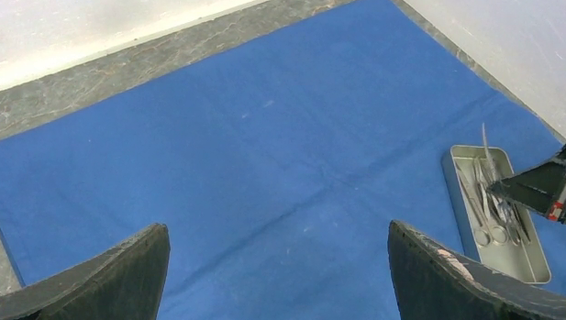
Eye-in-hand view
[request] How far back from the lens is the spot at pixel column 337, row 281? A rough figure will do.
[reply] Roughly 46 cm
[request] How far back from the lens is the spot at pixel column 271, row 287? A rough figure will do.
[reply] Roughly 45 cm
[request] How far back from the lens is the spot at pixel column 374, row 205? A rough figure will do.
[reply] Roughly 52 cm
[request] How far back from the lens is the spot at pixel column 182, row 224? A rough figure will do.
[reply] Roughly 48 cm
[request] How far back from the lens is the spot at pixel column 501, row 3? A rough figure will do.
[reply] Roughly 69 cm
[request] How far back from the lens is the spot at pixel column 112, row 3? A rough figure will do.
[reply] Roughly 60 cm
